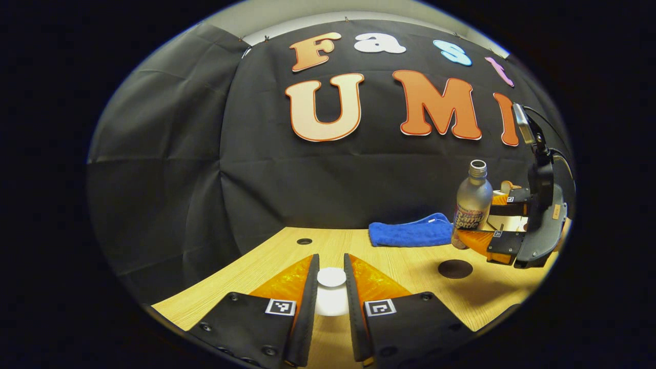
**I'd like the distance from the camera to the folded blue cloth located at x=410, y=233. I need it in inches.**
19 in

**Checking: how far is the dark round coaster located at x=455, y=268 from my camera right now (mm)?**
263 mm

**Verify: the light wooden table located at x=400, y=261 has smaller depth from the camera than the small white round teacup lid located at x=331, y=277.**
No

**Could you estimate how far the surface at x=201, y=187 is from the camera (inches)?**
20 in

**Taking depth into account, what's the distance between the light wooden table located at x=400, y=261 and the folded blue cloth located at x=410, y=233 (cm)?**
15 cm

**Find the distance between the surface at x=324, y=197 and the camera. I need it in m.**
0.66 m

